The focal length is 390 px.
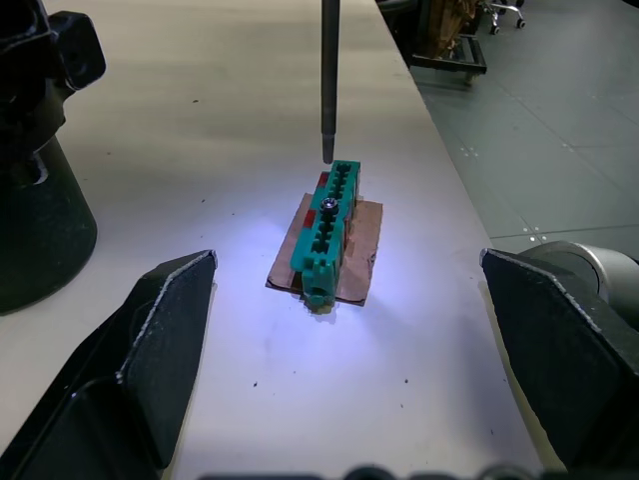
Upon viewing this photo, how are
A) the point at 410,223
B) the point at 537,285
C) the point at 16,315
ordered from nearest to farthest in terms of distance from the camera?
the point at 537,285
the point at 16,315
the point at 410,223

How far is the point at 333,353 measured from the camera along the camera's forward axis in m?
0.098

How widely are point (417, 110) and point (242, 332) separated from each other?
0.145 meters

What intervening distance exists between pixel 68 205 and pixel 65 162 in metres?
0.011

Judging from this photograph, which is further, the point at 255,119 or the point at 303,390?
the point at 255,119

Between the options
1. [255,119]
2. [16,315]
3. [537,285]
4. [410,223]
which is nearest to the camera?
[537,285]

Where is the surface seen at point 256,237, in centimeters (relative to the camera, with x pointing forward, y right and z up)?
(12.5, -1.9, -0.2)

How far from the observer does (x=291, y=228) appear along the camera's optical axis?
0.128 metres

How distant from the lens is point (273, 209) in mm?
135

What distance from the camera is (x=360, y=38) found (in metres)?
0.269

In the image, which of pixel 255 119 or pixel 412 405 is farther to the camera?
pixel 255 119

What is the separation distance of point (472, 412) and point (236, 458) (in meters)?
0.054

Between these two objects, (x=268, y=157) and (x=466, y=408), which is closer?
(x=466, y=408)

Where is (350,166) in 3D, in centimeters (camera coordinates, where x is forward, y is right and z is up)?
(12.9, 1.2, 2.1)

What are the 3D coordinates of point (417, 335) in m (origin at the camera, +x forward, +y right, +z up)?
(0.102, 0.027, -0.027)

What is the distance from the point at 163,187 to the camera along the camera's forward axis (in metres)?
0.141

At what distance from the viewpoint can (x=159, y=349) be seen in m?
0.066

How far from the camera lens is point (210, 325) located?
10.2 cm

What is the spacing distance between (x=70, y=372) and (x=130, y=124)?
0.140 metres

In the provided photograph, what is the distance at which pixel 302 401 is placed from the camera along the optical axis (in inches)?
3.51

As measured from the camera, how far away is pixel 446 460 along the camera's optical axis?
0.265 ft

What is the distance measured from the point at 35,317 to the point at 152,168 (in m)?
0.067
